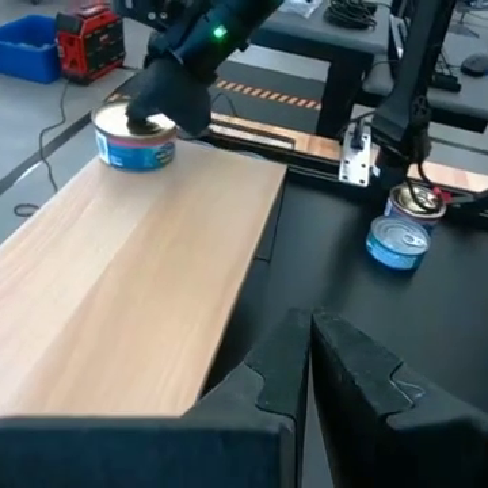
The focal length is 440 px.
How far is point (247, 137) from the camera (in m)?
0.822
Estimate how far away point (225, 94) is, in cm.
278.0
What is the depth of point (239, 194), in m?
0.458
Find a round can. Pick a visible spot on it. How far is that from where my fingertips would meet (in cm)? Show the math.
Where the fingertips would meet: pixel (310, 325), depth ~ 11.0 cm
Round can: pixel (134, 147), depth ~ 43.6 cm
Forward = object depth - fingertip depth = 43.6 - 11.0 = 32.6 cm
Right of the fingertips ~ -14.4 cm
Down from the fingertips ~ -12.0 cm
Straight-line distance = sqrt(forward**2 + right**2 + down**2) = sqrt(32.6**2 + (-14.4)**2 + (-12.0)**2) = 37.6 cm
